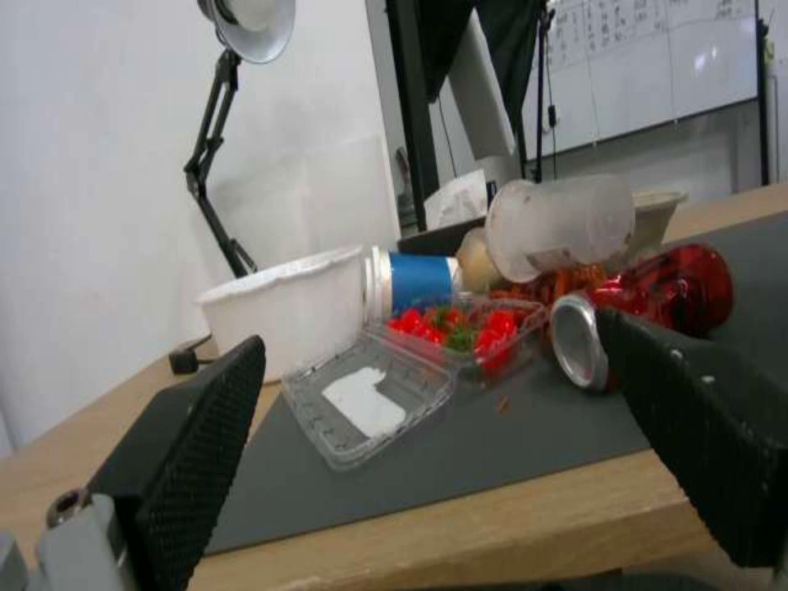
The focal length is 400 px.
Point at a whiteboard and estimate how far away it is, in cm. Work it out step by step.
Position in the image: (636, 64)
Opposite edges: (550, 76), (756, 72)
Size in pixels = sqrt((756 - 550)**2 + (76 - 72)**2) = 206 px
Real size ~ 128.9 cm
Depth = focal length * real size / size in pixels = 400 * 128.9 / 206 = 250.3 cm
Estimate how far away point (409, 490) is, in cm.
23.5
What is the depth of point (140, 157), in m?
0.805
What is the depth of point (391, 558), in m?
0.193
